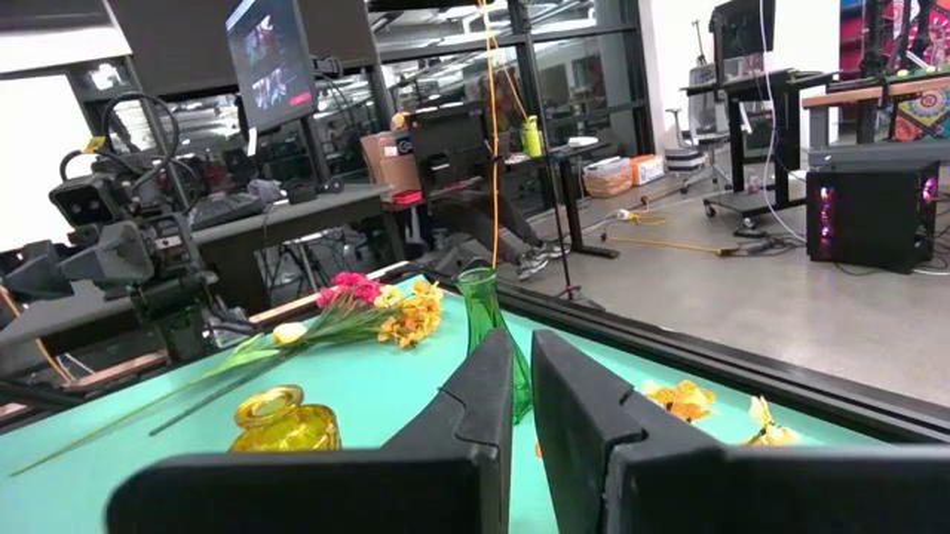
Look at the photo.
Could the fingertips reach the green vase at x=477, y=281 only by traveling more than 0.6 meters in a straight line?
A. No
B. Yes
A
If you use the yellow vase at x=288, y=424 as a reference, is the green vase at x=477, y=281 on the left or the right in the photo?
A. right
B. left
A
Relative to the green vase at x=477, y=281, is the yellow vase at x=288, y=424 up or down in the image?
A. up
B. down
B
